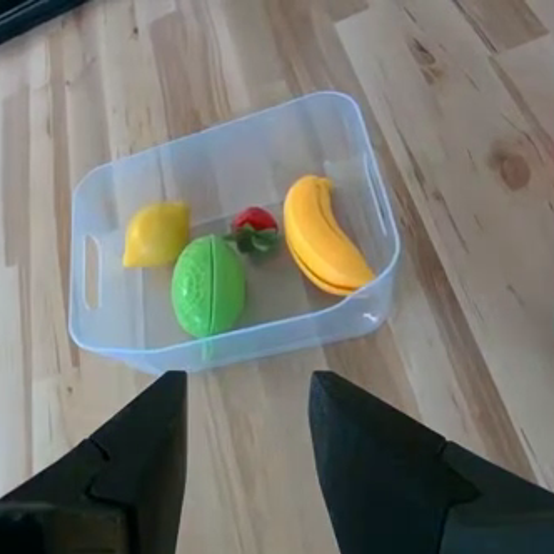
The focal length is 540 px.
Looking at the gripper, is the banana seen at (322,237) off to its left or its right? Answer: right
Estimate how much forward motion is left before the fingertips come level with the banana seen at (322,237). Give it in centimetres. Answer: 23.4 centimetres
